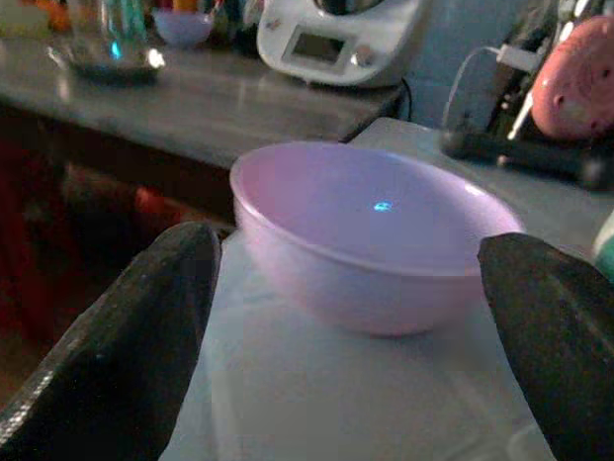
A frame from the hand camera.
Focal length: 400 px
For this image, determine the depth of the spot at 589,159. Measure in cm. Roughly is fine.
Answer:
47cm
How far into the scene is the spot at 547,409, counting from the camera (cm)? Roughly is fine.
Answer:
7cm
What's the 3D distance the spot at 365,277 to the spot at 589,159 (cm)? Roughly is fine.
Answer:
46cm
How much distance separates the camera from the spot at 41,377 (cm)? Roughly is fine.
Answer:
6cm
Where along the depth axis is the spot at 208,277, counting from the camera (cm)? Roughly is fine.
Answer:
9cm
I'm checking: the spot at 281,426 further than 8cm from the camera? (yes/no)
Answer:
yes
